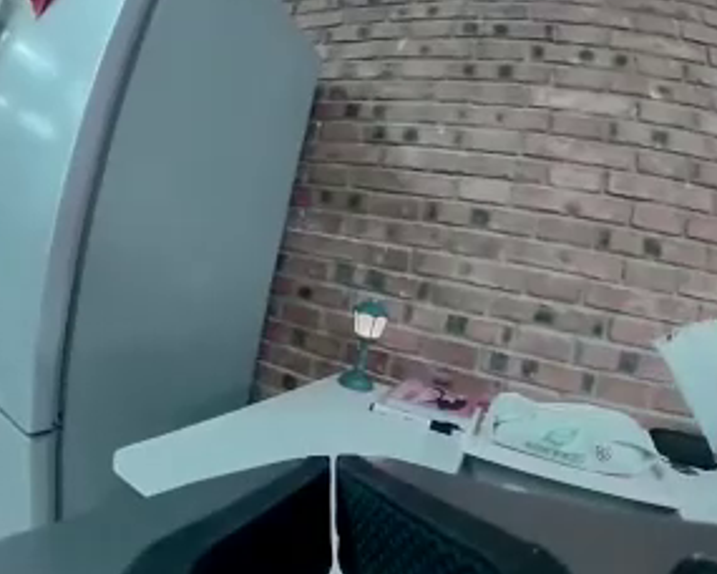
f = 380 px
The camera is separated from the spot at (572,164) by 73.0 cm.
Seen from the camera, of the spot at (237,129) and the spot at (36,207) the further one is the spot at (237,129).
From the viewpoint of this photo, the spot at (230,446) is 42.0 cm away.
